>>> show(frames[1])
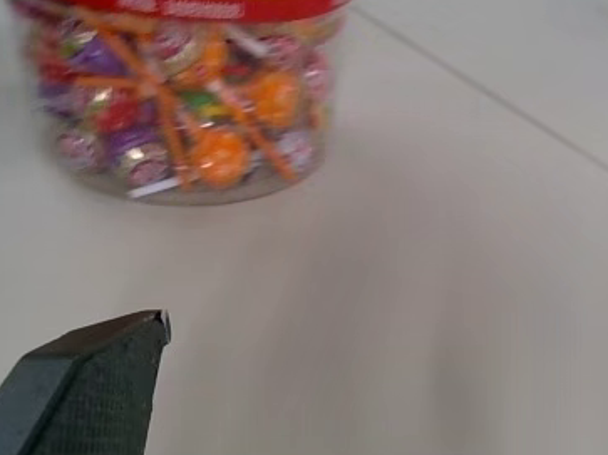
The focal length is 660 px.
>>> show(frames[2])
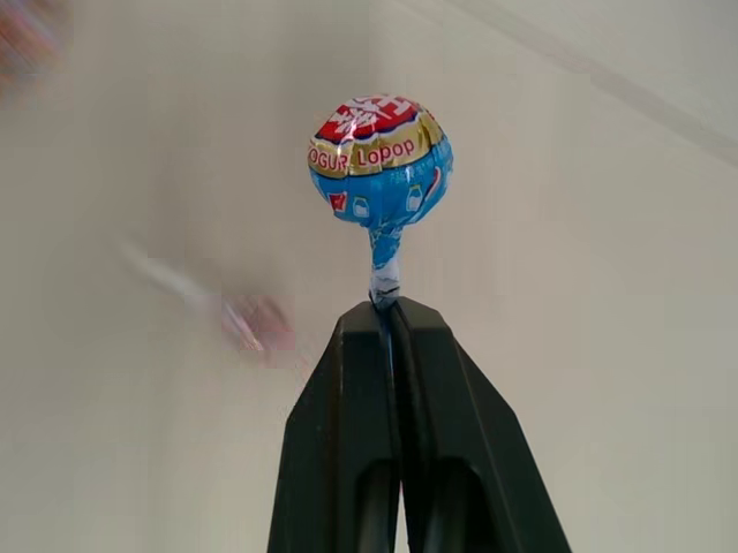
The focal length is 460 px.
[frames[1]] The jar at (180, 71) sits 23.4 cm from the camera.
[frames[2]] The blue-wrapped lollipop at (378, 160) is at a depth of 8.8 cm.
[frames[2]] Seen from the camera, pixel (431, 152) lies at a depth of 9.2 cm.
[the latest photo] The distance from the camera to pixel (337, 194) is 9.1 cm.
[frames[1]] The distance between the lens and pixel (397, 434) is 17.4 cm.
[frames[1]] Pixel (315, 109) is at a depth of 26.6 cm.
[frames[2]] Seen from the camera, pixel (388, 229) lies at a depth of 9.3 cm.
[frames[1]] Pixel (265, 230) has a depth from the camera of 25.4 cm.
